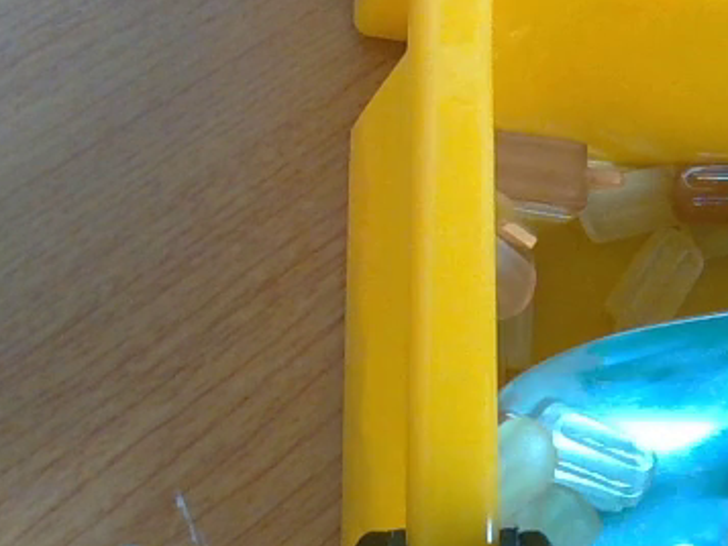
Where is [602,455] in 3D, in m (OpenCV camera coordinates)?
(0.044, 0.034, 0.144)

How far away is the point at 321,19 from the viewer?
0.568 feet

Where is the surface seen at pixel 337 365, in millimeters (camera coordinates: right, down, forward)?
(-5, 19, 163)

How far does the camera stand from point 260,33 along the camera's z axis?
16.9cm

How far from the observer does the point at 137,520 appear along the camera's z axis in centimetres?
15.0

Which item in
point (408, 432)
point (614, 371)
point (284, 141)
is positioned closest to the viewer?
point (408, 432)

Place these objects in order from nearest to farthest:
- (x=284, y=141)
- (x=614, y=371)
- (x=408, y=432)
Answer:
(x=408, y=432), (x=614, y=371), (x=284, y=141)

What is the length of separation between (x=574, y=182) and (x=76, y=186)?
0.328 feet

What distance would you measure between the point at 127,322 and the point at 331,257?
0.135ft

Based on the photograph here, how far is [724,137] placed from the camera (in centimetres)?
16.9

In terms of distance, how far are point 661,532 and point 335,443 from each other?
66 mm

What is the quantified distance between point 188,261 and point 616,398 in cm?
8.6

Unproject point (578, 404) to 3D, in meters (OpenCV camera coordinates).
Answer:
(0.040, 0.025, 0.145)

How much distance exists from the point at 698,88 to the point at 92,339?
4.81 inches

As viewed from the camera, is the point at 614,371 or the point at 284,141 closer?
the point at 614,371

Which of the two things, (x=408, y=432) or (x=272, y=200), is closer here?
(x=408, y=432)

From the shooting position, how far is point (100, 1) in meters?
0.162

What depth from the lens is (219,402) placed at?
6.15 inches

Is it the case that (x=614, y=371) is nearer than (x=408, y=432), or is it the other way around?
(x=408, y=432)

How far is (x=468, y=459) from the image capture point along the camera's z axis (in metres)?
0.088

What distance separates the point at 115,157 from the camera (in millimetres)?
158

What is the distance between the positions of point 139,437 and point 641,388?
0.094 metres

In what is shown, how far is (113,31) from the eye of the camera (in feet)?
0.531
